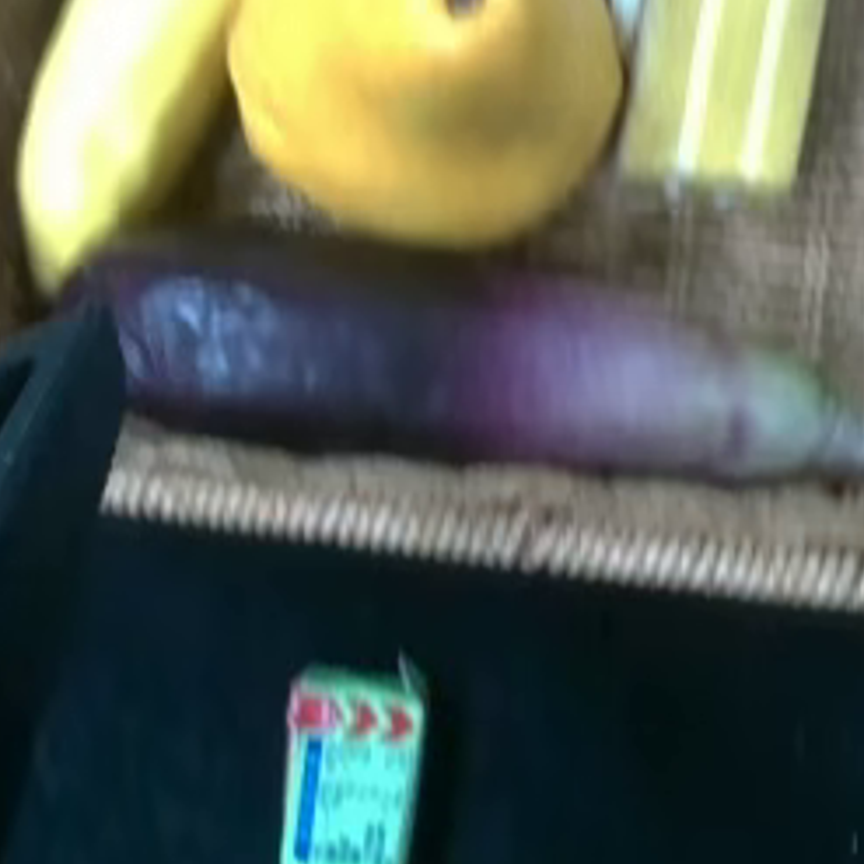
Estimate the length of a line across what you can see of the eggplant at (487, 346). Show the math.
Real size ≈ 3.5 cm
Edge pixels: (473, 463), (496, 279)
Size in pixels = √((496 - 473)² + (463 - 279)²) = 185 px
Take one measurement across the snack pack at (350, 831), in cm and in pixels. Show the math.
Real size ≈ 2.8 cm
Edge pixels: (286, 827), (412, 836)
Size in pixels = √((412 - 286)² + (836 - 827)²) = 126 px
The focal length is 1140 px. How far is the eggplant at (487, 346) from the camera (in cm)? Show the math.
Distance from the camera = focal length · real size / size in pixels = 1140 · 3.5 / 185 = 21.6 cm
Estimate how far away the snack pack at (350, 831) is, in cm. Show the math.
Distance from the camera = focal length · real size / size in pixels = 1140 · 2.8 / 126 = 25.3 cm
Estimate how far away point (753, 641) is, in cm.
25.5
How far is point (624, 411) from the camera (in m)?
0.21
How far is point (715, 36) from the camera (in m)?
0.21
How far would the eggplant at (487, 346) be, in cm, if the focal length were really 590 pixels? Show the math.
Distance from the camera = focal length · real size / size in pixels = 590 · 3.5 / 185 = 11.2 cm
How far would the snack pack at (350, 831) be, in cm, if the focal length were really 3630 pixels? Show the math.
Distance from the camera = focal length · real size / size in pixels = 3630 · 2.8 / 126 = 80.7 cm
